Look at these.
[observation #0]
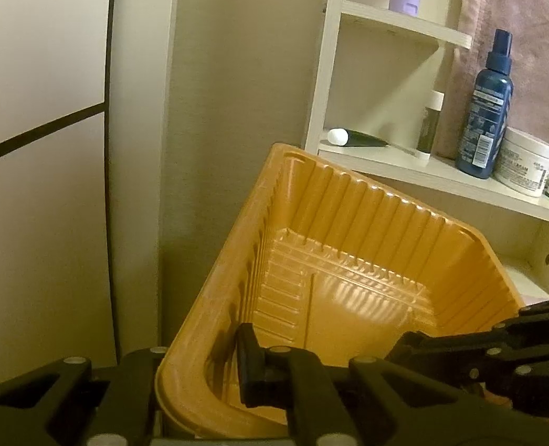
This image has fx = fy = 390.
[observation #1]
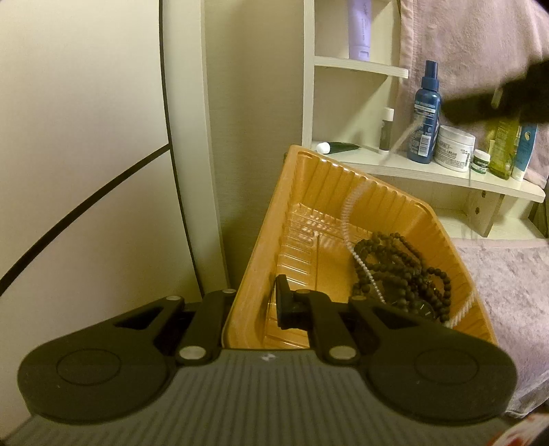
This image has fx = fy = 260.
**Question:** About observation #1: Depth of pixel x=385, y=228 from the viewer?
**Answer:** 297 millimeters

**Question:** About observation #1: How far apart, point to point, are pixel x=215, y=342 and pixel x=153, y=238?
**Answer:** 334 millimeters

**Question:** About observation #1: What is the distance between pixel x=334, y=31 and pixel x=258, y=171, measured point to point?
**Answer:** 268 millimeters

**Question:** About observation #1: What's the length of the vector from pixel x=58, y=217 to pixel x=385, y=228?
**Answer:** 368 millimeters

